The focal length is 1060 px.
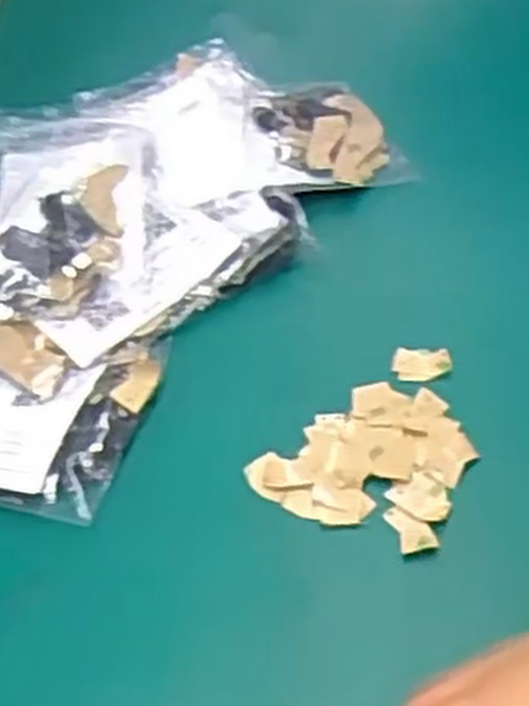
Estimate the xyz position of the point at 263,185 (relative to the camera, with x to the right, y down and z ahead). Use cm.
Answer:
(0.0, -6.9, 42.8)

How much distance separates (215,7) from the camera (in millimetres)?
681

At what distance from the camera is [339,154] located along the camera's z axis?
441 millimetres

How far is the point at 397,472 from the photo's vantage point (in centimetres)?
34.8

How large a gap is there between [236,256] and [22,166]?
103 mm

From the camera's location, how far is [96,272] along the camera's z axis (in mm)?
395

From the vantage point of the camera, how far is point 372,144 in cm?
44.7

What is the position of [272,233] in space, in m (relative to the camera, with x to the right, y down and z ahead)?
(0.003, -0.046, 0.406)

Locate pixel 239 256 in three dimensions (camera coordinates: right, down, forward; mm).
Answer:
(-10, -37, 406)

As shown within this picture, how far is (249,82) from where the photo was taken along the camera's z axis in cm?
47.6

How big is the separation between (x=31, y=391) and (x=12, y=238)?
60 mm

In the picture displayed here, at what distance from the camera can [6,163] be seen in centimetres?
43.8

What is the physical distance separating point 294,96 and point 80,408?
180 mm

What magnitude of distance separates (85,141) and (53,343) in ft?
0.34

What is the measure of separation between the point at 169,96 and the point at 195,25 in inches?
9.60

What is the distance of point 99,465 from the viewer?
1.153 feet

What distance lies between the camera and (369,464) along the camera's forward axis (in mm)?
350
